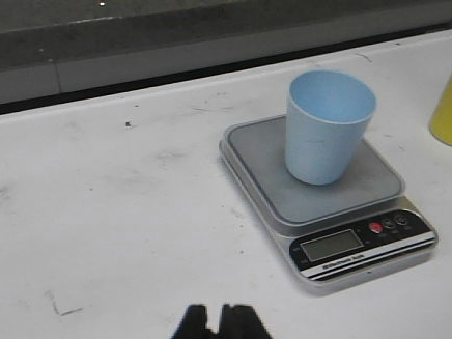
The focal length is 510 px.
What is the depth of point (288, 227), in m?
0.446
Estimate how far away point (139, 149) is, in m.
0.551
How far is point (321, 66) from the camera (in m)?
0.688
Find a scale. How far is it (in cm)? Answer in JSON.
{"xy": [347, 232], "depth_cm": 46.2}
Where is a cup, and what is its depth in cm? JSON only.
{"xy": [332, 104], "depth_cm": 46.4}
